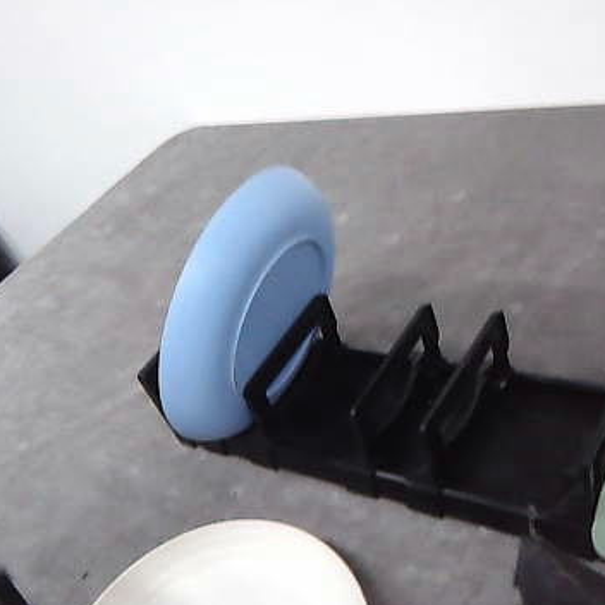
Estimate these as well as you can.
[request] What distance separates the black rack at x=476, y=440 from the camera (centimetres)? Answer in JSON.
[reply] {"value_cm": 50.1}
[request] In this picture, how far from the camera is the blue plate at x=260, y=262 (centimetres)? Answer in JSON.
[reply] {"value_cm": 47.6}
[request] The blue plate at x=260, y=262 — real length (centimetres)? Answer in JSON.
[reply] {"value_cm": 18.2}
